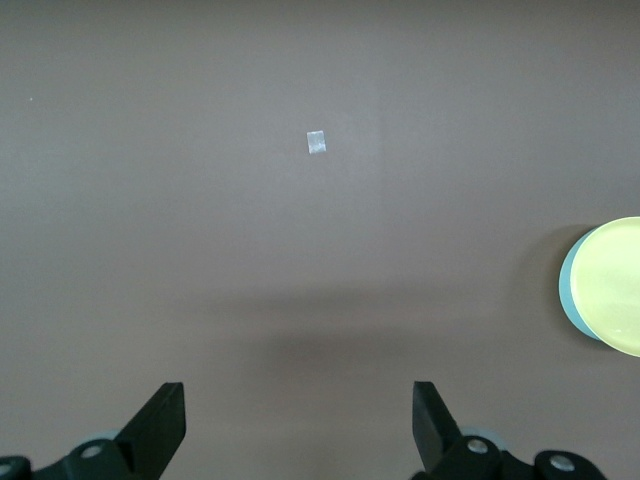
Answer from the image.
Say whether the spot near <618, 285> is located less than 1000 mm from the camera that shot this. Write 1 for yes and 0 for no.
1

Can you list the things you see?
I see a round yellow-green item over a light blue one, a small pale square on a grey surface, and my two black gripper fingers.

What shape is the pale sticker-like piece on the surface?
Roughly square

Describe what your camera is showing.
My black gripper fingers are over a mostly bare grey surface with a small pale square on it, and a round yellow-green item with a light blue one beneath it is partly cut off at the right edge.

